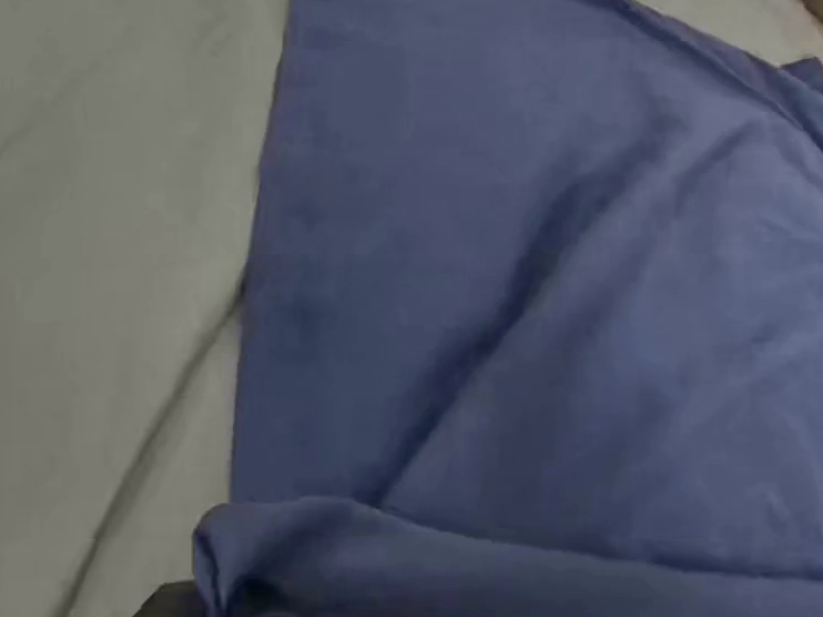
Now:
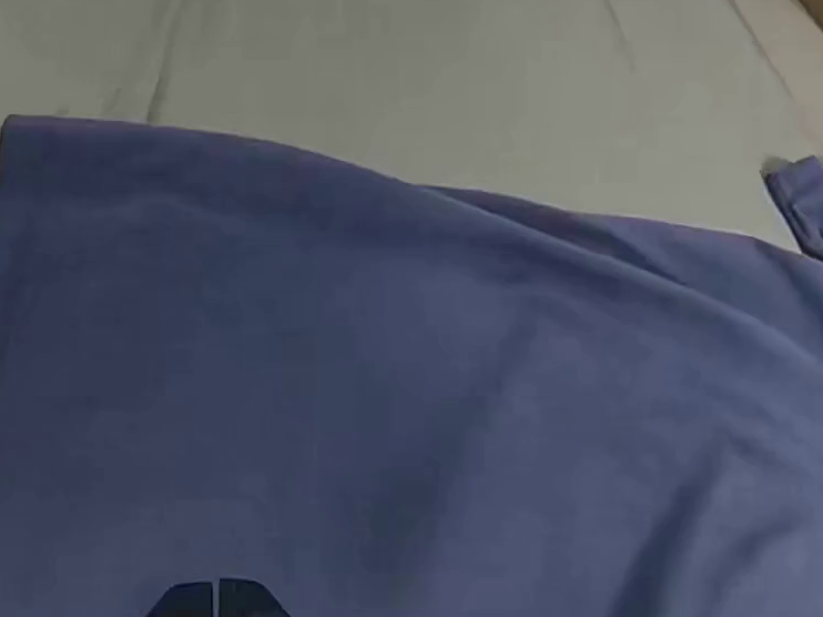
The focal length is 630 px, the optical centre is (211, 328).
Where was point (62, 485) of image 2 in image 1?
[395, 135]
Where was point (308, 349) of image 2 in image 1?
[543, 114]
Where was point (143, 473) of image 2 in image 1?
[450, 144]
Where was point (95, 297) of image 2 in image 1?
[398, 49]
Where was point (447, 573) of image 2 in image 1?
[654, 264]
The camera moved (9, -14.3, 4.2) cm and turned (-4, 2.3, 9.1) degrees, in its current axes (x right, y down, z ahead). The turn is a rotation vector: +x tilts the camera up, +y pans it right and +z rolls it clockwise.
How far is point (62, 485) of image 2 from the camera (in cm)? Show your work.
In image 1: (395, 135)
Lens distortion: too large to triangulate
Depth by eye ≈ 17.8 cm
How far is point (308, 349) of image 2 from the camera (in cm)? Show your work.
In image 1: (543, 114)
Lens distortion: too large to triangulate
Depth by eye ≈ 20.7 cm
